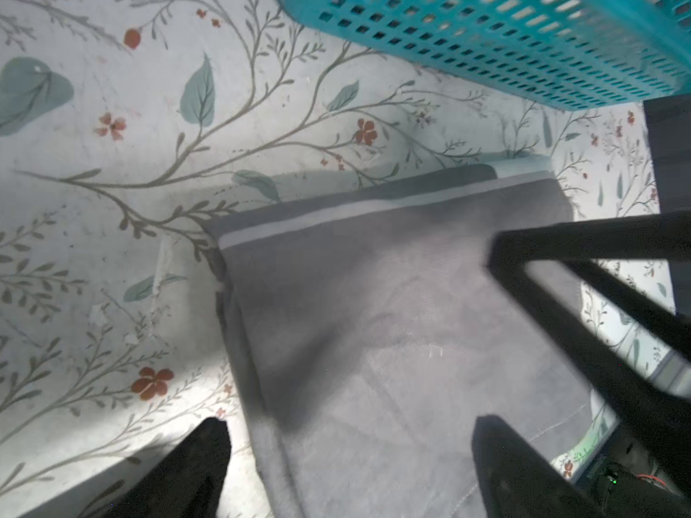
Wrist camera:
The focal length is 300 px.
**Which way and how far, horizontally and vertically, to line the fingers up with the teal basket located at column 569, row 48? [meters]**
0.12 metres to the right, 0.11 metres up

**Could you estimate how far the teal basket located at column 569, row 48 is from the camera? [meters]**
0.17 metres

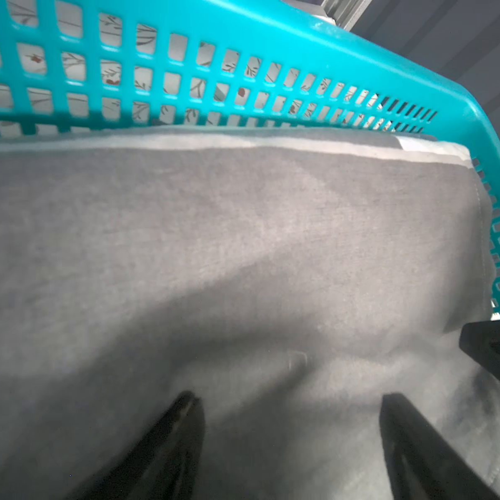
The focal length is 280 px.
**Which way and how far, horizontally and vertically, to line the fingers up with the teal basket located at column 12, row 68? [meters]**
0.09 metres to the left, 0.10 metres up

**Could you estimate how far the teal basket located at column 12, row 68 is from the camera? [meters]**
0.09 metres

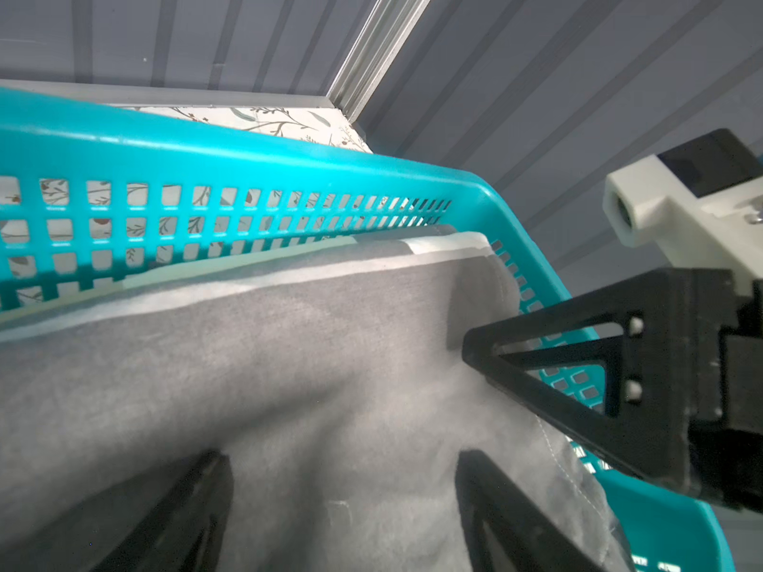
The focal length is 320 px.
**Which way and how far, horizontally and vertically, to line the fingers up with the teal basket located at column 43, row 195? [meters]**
0.09 metres to the left, 0.07 metres up

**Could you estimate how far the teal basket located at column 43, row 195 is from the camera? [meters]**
0.09 metres

